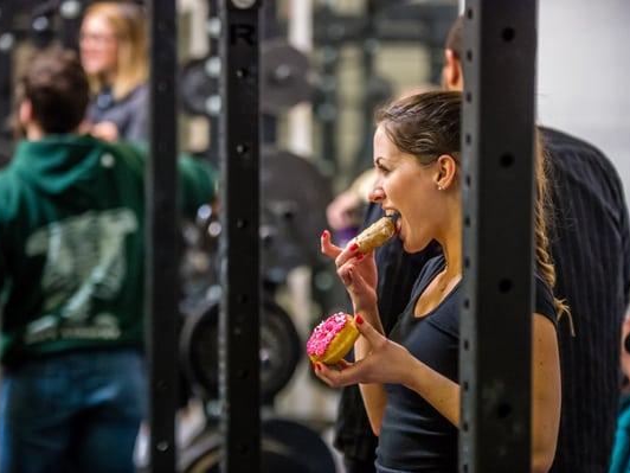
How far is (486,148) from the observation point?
221 centimetres

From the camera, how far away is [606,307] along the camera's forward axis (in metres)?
2.89

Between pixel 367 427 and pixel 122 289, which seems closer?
pixel 367 427

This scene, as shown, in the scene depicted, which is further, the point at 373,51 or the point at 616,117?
the point at 373,51

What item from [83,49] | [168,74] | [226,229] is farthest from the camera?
[83,49]

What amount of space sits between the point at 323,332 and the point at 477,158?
18.6 inches

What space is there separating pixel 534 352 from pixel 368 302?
26 cm

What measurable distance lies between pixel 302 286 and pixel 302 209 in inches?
146

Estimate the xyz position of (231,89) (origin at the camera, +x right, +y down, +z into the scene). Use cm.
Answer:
(-16, -28, 347)

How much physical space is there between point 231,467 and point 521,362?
134cm

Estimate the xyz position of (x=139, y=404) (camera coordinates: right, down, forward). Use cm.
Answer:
(-56, 53, 580)

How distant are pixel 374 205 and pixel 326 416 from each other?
6106 mm

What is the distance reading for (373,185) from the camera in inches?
107

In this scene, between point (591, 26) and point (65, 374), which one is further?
point (65, 374)

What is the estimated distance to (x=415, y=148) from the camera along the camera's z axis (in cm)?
251

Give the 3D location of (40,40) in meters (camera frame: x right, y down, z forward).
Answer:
(-1.19, -0.85, 7.93)

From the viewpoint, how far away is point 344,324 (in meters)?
2.53

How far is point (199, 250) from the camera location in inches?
268

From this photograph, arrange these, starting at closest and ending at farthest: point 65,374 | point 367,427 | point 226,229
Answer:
point 367,427, point 226,229, point 65,374

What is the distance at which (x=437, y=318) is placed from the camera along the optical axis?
2529 millimetres

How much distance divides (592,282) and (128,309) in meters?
3.16

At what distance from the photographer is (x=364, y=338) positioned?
254 cm

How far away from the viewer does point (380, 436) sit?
2.69 meters
